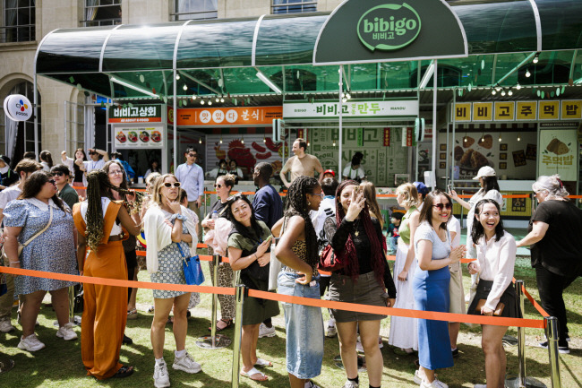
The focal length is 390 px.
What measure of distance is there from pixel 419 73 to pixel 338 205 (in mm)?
7831

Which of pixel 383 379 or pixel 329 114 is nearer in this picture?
pixel 383 379

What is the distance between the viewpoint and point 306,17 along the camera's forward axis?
7.61 m

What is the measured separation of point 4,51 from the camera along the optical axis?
15984 millimetres

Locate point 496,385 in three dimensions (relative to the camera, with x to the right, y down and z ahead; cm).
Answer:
(156, 146, 298)

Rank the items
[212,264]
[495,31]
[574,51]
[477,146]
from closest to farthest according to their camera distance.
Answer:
[212,264], [495,31], [574,51], [477,146]

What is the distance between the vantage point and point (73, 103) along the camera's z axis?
48.3 ft

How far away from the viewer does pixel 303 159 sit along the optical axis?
22.7ft

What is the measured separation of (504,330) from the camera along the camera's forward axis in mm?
2941

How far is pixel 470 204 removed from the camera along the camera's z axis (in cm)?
533

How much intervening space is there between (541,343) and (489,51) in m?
4.69

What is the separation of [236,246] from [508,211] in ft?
36.5

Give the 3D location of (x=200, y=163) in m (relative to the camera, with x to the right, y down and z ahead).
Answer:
(-3.57, -1.20, 15.43)

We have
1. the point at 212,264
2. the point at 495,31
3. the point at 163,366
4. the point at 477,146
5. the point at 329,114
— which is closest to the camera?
the point at 163,366

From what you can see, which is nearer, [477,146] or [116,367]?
[116,367]

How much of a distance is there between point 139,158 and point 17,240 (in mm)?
10071

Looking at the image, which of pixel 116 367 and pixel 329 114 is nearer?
pixel 116 367

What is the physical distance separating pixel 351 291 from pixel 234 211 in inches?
46.0

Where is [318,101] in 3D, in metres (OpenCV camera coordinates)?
(0.78, -2.65, 11.27)

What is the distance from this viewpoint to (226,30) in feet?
24.9

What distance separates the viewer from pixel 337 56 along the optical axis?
21.3 ft

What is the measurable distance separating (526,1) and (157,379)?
25.6 ft

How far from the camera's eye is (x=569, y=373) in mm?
3676
